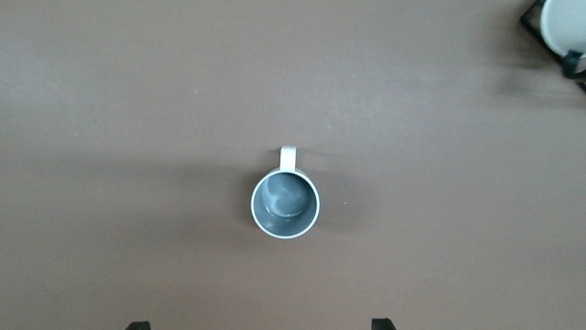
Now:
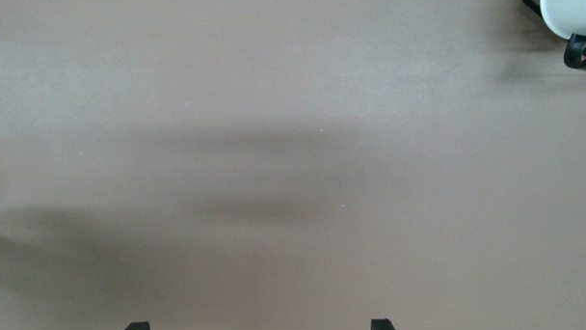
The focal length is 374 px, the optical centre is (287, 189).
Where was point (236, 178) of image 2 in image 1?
[239, 169]
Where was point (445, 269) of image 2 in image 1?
[439, 270]
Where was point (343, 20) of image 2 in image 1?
[357, 23]
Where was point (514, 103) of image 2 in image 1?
[508, 114]
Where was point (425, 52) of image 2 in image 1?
[431, 60]
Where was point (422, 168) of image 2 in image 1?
[423, 170]
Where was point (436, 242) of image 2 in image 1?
[431, 243]
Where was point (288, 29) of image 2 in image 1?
[304, 26]
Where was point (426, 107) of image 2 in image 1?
[429, 112]
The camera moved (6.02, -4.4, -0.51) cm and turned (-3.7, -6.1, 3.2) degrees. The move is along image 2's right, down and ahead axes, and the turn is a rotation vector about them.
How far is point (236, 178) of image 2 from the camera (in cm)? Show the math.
In image 1: (239, 169)
Lens distortion: small
With the camera's turn undone = (239, 169) rotated by (3.7, 6.1, -3.2) degrees = (277, 147)
Disparity in x = 277 − 236 = 41 px
Pixels from centre = 277 − 287 = -10 px
Depth = (focal length × move right − pixels from centre × move ahead) / disparity = (374 × 6.02 − (-10) × (-0.51)) / 41 = (2251.48 − 5.1) / 41 = 2246.38 / 41 = 54.8 cm
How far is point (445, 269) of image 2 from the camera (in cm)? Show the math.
In image 1: (439, 270)
Lens distortion: small
With the camera's turn undone = (439, 270) rotated by (3.7, 6.1, -3.2) degrees = (489, 238)
Disparity in x = 489 − 445 = 44 px
Pixels from centre = 489 − 287 = 202 px
Depth = (focal length × move right − pixels from centre × move ahead) / disparity = (374 × 6.02 − 202 × (-0.51)) / 44 = (2251.48 − (-103.02)) / 44 = 2354.5 / 44 = 53.5 cm
